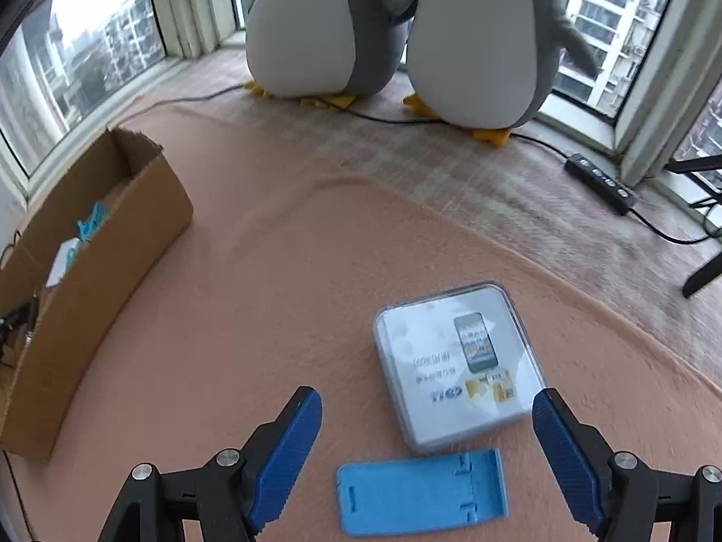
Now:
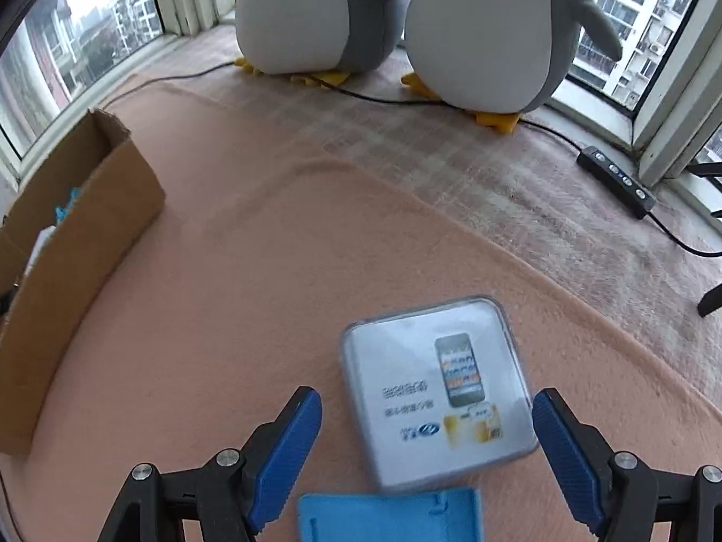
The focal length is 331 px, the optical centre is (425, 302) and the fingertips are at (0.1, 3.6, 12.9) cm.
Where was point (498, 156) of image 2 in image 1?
[494, 166]
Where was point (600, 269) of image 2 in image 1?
[589, 260]
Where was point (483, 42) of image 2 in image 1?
[476, 65]
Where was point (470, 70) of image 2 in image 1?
[466, 91]
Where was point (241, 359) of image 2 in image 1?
[280, 349]
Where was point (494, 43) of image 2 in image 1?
[486, 67]
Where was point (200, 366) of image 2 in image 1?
[239, 359]
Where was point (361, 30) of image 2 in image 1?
[365, 55]
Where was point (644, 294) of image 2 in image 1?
[631, 280]
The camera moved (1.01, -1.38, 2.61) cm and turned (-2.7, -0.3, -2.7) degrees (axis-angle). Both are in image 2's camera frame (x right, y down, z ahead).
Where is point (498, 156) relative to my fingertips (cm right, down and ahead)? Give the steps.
Match in image 1: (494, 166)
Lens distortion: too large to triangulate
Estimated depth ≈ 21.3 cm
Right of the camera ≈ 5.2 cm
Down from the camera ≈ -10.3 cm
Offset = (right, down, depth) - fingertips = (5.2, -10.3, 21.3) - (0.1, 3.6, 12.9) = (5.1, -13.9, 8.4) cm
Between the fingers? no
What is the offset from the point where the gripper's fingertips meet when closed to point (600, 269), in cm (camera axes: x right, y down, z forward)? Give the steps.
Match in image 1: (589, 260)
Lens distortion: significant, but it mostly cancels in the depth
Without the rotation = (589, 260) rotated by (2.7, 0.3, 2.7) degrees = (594, 252)
Shift in y = 252 - 269 = -17 px
Pixels from centre = 252 - 302 = -50 px
Depth = (focal length × move down - pixels from centre × move ahead) / shift = (331 × (-1.38) - (-50) × 2.61) / (-17) = (-456.78 - (-130.5)) / (-17) = -326.28 / (-17) = 19.2 cm
Right of the camera ≈ 11.3 cm
Down from the camera ≈ -2.1 cm
Offset = (right, down, depth) - fingertips = (11.3, -2.1, 19.2) - (0.1, 3.6, 12.9) = (11.2, -5.7, 6.3) cm
Between the fingers? no
